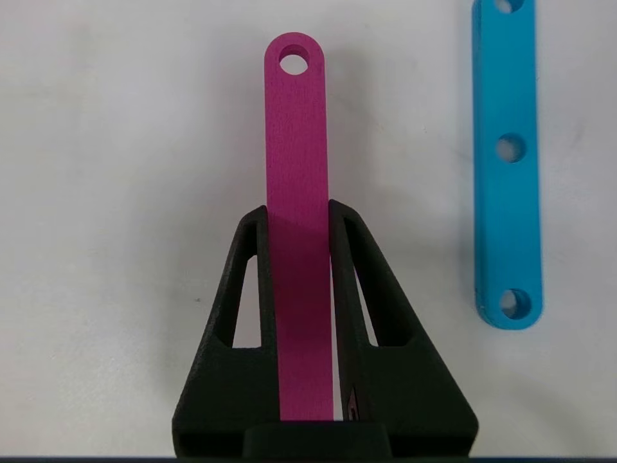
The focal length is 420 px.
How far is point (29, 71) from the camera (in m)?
0.15
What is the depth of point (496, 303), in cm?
13.4
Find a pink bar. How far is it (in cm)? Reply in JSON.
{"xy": [297, 128], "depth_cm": 12.3}
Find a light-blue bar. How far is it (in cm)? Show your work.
Location: (506, 166)
Edge pixels: (474, 165), (539, 164)
Size in the image = sqrt((539 - 474)**2 + (165 - 164)**2) = 65 px
Actual size ~ 2.0 cm
Depth = focal length * actual size / size in the image = 420 * 2.0 / 65 = 12.9 cm
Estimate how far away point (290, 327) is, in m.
0.12
